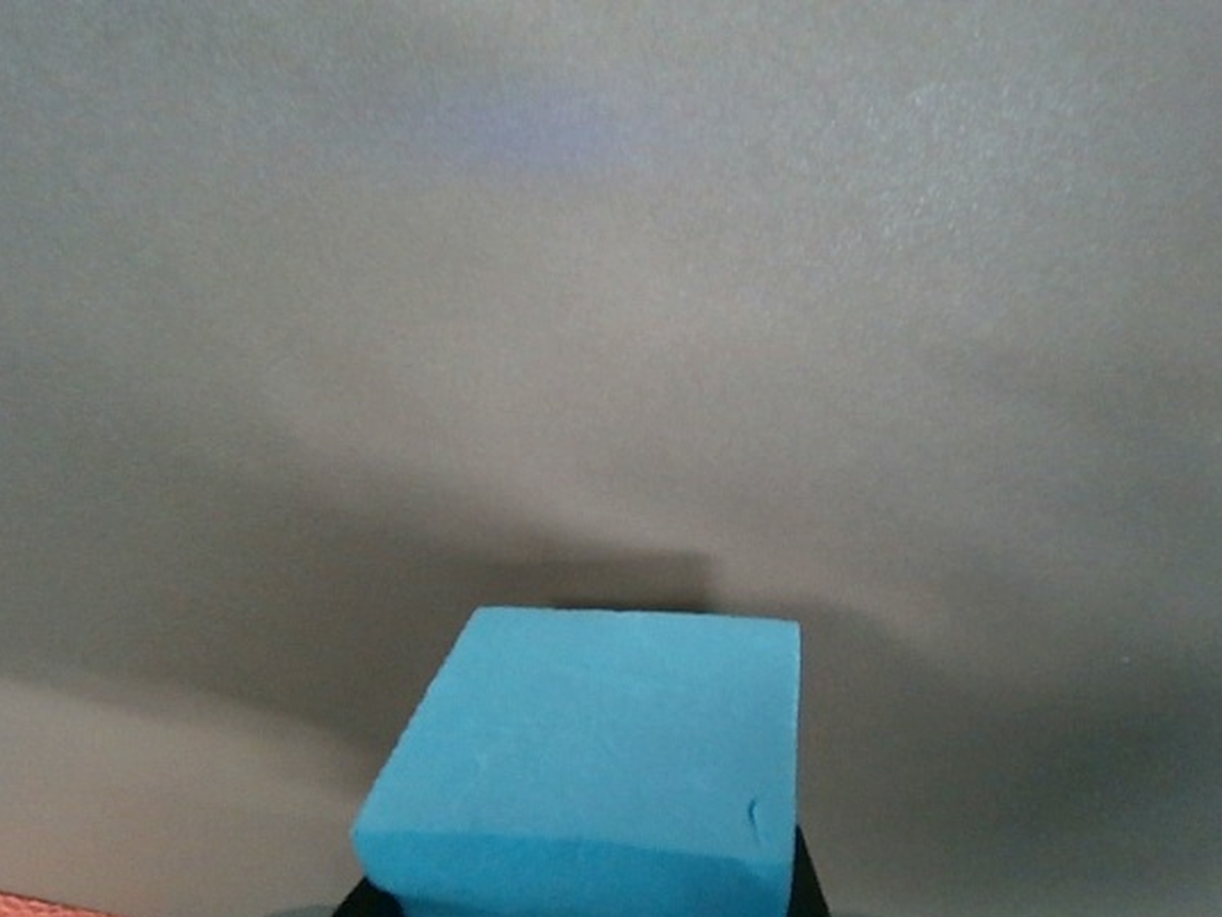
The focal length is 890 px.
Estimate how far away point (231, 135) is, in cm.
15.1
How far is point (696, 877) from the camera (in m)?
0.118
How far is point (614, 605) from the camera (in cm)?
19.2
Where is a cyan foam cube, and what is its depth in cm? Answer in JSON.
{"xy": [575, 822], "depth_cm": 12.1}
